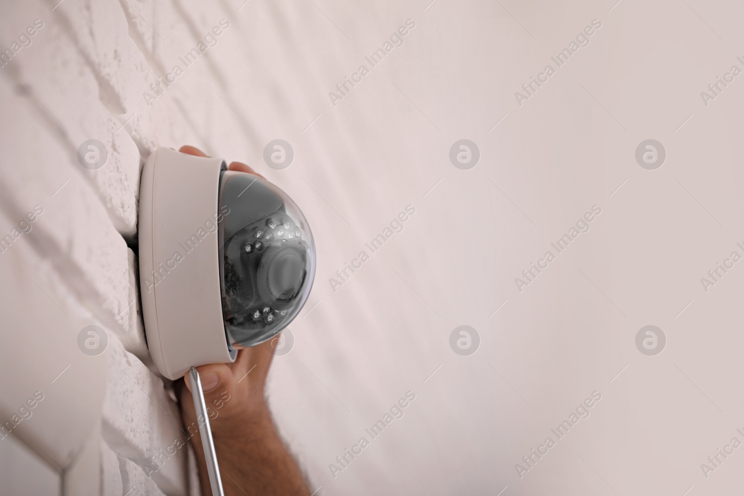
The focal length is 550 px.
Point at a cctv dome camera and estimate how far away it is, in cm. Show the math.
Pixel: (217, 260)
Edge pixels: (213, 159), (219, 362)
Apparent size = √((219 − 213)² + (362 − 159)²) = 203 px
Real size ≈ 10.7 cm
Depth = focal length × real size ÷ apparent size = 550 × 10.7 ÷ 203 = 29.0 cm
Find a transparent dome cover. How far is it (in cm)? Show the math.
Pixel: (261, 258)
Edge pixels: (256, 176), (266, 340)
Apparent size = √((266 − 256)² + (340 − 176)²) = 164 px
Real size ≈ 8.7 cm
Depth = focal length × real size ÷ apparent size = 550 × 8.7 ÷ 164 = 29.2 cm
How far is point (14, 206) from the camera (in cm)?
21.6
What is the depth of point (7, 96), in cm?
21.3
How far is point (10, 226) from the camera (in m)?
0.215
